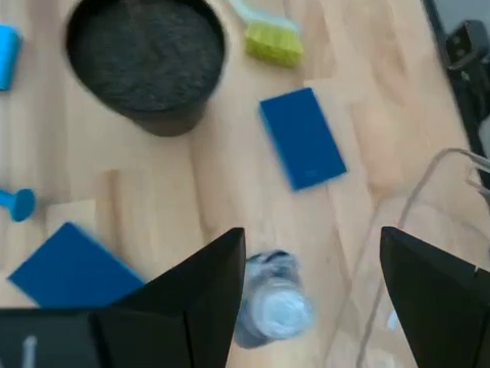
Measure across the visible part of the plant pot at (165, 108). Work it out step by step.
Physical span ~ 11.1 cm
Edges: (72, 67), (222, 67)
Apparent span = 222 - 72 = 150 px
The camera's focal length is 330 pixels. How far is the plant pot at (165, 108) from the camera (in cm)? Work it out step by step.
Distance from the camera = focal length * physical span / apparent span = 330 * 11.1 / 150 = 24.4 cm
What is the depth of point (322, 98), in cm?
38.5
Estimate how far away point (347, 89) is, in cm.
39.5
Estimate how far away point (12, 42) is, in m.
0.318
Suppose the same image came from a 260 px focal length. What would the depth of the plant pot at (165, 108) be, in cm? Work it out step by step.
Distance from the camera = focal length * physical span / apparent span = 260 * 11.1 / 150 = 19.2 cm
